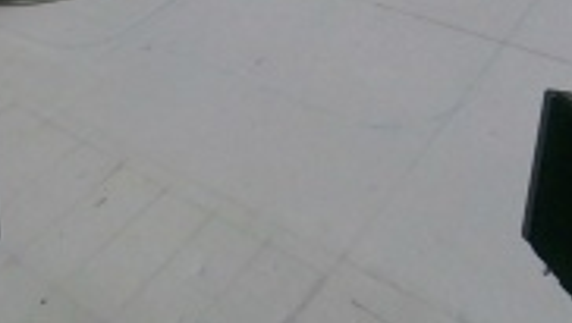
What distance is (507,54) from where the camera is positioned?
0.268 m

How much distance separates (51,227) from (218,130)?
0.217ft

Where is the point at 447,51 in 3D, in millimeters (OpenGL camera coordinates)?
(61, 43, -270)

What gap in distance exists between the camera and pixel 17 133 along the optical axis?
0.238 m

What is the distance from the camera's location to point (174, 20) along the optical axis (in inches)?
11.34

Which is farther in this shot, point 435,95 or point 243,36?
point 243,36

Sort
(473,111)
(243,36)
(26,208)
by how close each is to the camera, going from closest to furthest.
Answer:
1. (26,208)
2. (473,111)
3. (243,36)

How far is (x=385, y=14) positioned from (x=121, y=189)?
138 mm

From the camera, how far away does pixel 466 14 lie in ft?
0.945

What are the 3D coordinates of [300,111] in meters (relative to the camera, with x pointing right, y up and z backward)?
(0.004, 0.018, -0.245)

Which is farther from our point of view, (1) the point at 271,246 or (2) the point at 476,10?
(2) the point at 476,10

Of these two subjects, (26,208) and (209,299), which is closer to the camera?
(209,299)

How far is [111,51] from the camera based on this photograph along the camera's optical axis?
0.894 ft

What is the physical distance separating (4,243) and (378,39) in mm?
161

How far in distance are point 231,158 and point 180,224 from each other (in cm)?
3.1

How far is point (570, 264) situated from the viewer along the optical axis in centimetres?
10.2

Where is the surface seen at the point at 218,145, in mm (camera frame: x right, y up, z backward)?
(-23, 5, -232)

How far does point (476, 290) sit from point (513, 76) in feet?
0.316

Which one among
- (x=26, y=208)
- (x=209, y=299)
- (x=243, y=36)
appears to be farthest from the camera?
(x=243, y=36)

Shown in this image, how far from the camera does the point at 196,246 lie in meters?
0.202

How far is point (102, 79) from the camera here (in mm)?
259

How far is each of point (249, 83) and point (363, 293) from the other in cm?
9.8

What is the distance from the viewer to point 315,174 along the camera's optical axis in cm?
22.4
